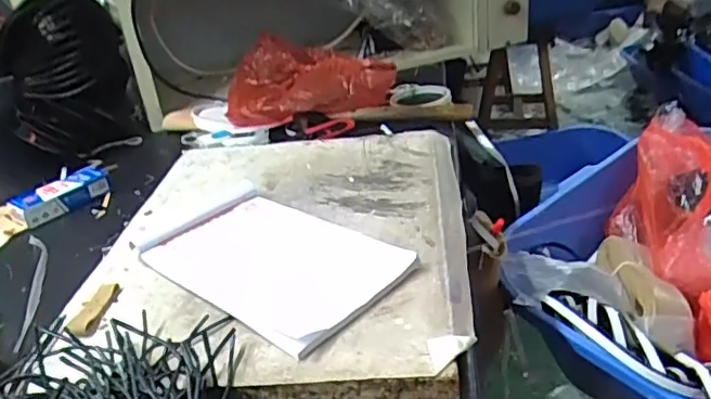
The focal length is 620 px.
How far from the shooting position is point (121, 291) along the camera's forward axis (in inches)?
19.38

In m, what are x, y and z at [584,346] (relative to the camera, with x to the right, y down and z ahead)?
(0.206, 0.132, 0.556)

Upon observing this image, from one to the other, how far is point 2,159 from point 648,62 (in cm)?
216.2

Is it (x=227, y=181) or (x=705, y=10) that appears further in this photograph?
(x=705, y=10)

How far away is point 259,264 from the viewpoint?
0.58 metres

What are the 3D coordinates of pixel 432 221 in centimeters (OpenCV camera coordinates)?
(6.7, 1.9, 53.3)

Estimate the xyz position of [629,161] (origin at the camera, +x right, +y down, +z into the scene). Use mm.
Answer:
(368, -52, 833)

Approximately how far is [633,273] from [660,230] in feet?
0.27

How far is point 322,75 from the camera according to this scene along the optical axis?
848mm

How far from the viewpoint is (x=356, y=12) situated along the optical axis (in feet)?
3.48

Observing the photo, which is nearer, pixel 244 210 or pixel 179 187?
pixel 244 210

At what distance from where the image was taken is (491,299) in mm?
662

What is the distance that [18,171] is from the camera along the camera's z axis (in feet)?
2.61

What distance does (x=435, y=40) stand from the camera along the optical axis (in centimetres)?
106.8

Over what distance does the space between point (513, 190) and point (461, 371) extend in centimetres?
47.2

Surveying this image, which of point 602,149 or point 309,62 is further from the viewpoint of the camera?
point 602,149

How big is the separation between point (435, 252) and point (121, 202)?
40.3 cm

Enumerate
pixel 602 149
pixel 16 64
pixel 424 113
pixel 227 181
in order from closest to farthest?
pixel 227 181
pixel 424 113
pixel 16 64
pixel 602 149

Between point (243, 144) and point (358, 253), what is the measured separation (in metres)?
0.31

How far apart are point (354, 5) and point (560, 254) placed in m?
0.54

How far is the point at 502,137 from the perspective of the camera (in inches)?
80.04

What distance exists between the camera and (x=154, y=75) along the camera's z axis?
0.90 meters

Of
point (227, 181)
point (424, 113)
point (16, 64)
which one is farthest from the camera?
point (16, 64)
